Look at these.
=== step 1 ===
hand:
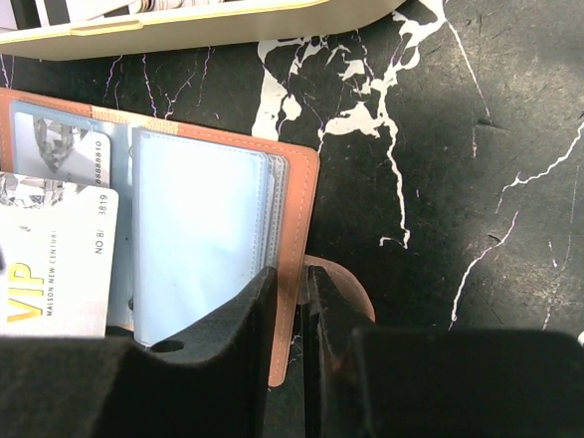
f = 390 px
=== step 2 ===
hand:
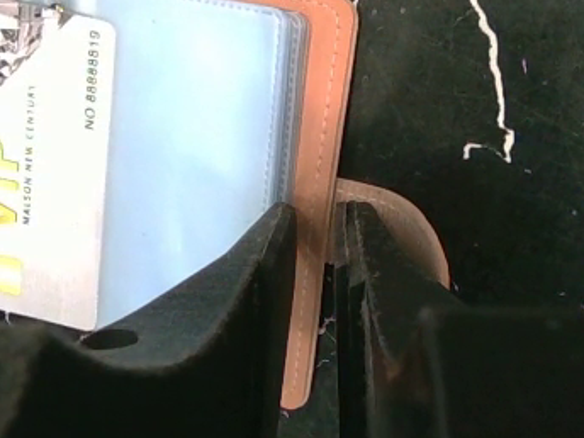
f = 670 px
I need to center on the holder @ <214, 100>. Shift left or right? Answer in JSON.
{"result": "left"}
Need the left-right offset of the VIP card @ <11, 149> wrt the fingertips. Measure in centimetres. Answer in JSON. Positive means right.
{"right_cm": -7.9}
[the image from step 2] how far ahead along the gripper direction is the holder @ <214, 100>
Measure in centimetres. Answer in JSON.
{"result_cm": 1.8}
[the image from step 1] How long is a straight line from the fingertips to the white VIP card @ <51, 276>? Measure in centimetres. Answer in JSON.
{"result_cm": 9.6}
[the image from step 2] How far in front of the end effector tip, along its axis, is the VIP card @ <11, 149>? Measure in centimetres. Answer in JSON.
{"result_cm": 2.5}
